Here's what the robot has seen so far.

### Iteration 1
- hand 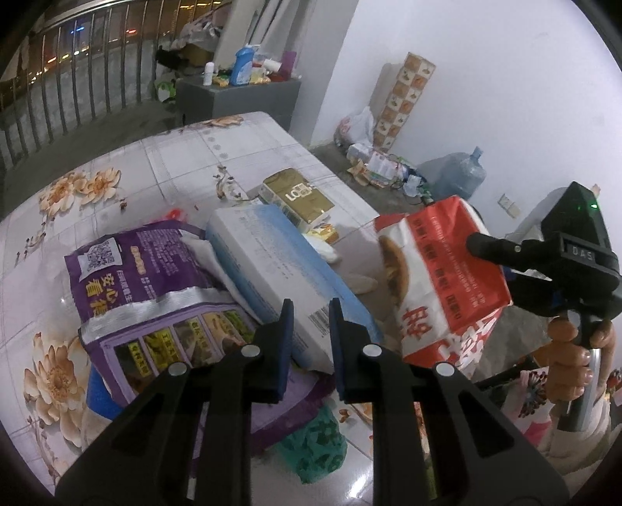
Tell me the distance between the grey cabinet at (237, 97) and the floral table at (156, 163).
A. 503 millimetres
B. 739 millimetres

B

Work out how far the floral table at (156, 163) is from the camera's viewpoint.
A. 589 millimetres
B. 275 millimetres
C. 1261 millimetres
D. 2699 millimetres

B

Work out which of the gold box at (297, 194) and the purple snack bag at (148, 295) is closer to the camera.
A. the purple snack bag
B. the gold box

A


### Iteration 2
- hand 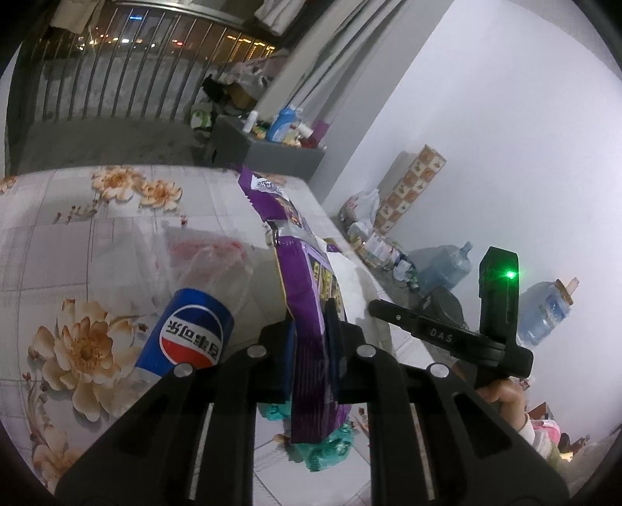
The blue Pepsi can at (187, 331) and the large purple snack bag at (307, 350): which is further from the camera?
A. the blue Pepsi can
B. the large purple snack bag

A

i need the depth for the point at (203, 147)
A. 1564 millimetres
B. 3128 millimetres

A


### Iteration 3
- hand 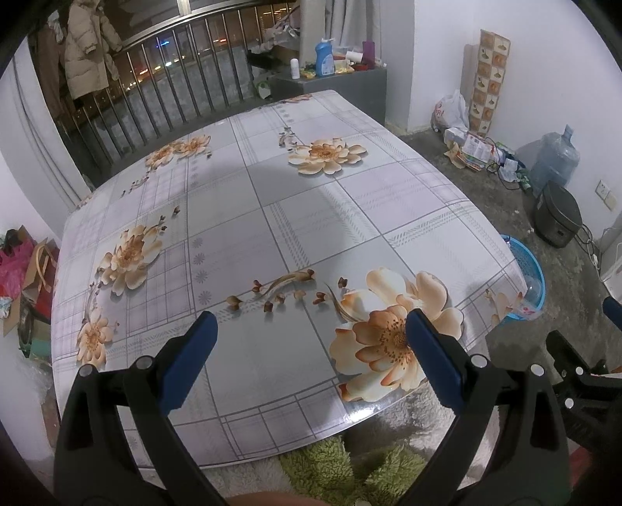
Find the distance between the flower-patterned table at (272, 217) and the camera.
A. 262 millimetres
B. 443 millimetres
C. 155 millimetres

A

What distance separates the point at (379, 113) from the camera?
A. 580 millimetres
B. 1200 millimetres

B

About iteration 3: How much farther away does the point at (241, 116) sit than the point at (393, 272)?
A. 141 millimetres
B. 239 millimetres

B

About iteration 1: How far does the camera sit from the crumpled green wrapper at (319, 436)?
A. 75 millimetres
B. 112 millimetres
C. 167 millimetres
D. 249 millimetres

B

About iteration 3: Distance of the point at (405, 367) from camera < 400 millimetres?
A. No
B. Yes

B

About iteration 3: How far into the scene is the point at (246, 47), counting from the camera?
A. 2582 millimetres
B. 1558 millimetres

B

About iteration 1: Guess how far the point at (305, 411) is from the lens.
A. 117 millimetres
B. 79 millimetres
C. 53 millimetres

A

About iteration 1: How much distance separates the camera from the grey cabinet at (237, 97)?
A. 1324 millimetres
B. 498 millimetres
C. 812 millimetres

C

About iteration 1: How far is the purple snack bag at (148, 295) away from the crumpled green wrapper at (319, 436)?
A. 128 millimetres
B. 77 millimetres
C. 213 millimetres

A

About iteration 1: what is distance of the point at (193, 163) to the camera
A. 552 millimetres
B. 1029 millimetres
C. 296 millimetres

C

